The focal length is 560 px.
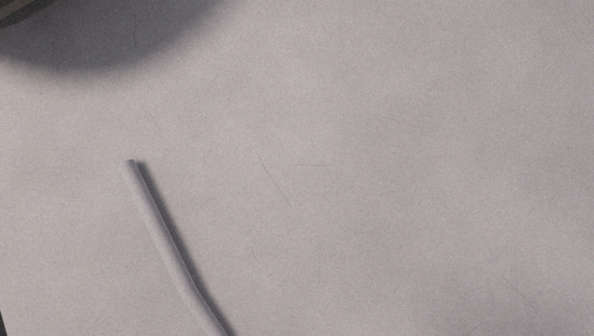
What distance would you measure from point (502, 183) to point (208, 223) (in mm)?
106

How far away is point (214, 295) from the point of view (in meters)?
0.204

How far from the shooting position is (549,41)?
0.201m

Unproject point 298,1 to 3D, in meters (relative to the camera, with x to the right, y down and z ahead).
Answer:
(0.001, -0.061, 0.206)

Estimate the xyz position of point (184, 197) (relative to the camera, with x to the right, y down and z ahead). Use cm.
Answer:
(-4.1, 1.1, 20.6)

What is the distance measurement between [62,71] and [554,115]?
0.589ft

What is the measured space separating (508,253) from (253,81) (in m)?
0.110

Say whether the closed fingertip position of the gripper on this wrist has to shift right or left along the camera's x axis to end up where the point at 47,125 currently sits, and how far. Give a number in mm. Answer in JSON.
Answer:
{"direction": "left", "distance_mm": 93}

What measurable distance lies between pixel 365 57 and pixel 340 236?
2.57 inches

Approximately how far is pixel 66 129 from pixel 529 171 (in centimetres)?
16.9

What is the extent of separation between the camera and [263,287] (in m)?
0.204

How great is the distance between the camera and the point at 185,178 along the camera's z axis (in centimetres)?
20.6

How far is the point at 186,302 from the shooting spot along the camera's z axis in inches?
7.83

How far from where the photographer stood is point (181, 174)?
0.677 feet

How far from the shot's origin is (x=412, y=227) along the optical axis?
0.201 meters

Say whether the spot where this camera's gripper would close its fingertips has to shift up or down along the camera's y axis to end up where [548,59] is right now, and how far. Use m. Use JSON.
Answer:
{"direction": "up", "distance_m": 0.062}

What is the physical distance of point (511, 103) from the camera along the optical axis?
201 millimetres

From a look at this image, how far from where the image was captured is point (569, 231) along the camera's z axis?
0.199 m

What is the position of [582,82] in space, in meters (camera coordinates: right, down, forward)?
(0.101, -0.030, 0.200)

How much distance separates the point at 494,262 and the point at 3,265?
0.179 metres

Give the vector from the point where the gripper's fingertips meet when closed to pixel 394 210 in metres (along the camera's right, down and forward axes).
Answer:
(0.034, -0.008, 0.111)

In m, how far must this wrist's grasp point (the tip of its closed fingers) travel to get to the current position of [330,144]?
0.118
